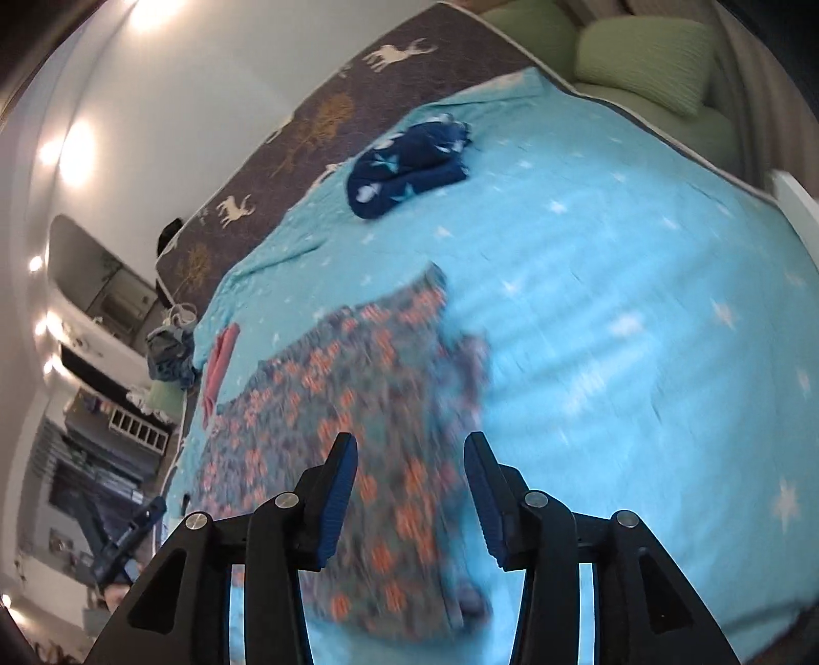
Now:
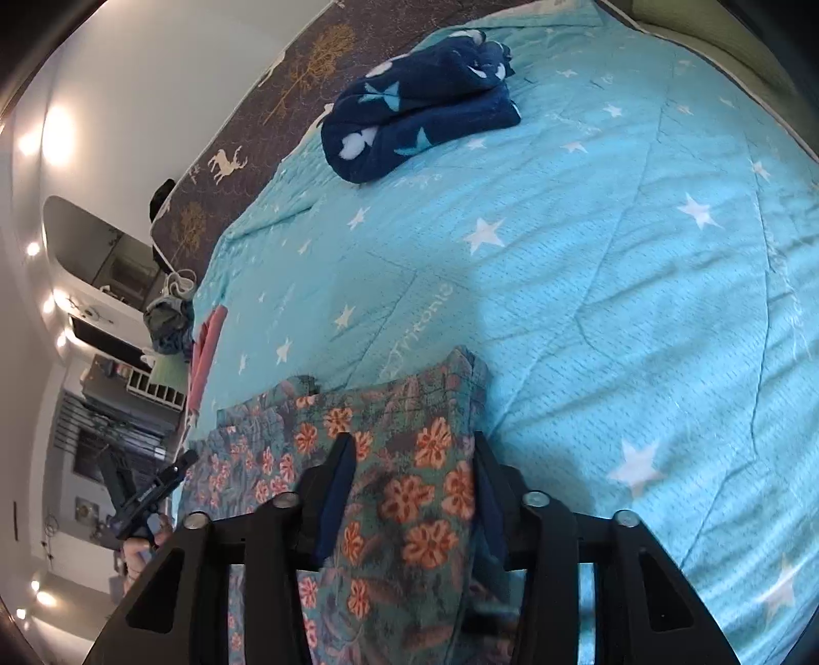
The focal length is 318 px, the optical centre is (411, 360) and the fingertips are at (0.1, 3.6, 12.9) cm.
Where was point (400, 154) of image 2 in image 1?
[394, 199]
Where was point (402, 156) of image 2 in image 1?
[395, 201]
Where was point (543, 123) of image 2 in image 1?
[482, 177]
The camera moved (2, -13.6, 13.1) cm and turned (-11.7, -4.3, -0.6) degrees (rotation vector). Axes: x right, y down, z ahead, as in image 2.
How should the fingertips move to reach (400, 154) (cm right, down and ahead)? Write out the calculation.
Match in image 1: (394, 199)
Lens distortion: too large to triangulate
Estimated depth ≈ 25.1 cm
Right of the camera ≈ -1.0 cm
Down from the camera ≈ -19.3 cm
Offset = (right, down, depth) − fingertips = (-1.0, -19.3, 25.1) − (0.1, 3.6, 12.9) = (-1.1, -22.9, 12.2) cm
Between the fingers? no
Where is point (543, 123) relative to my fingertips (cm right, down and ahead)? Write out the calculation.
Match in image 1: (482, 177)
Lens distortion: too large to triangulate
Estimated depth ≈ 19.3 cm
Right of the camera ≈ 11.1 cm
Down from the camera ≈ -19.9 cm
Offset = (right, down, depth) − fingertips = (11.1, -19.9, 19.3) − (0.1, 3.6, 12.9) = (11.0, -23.5, 6.4) cm
Between the fingers? no
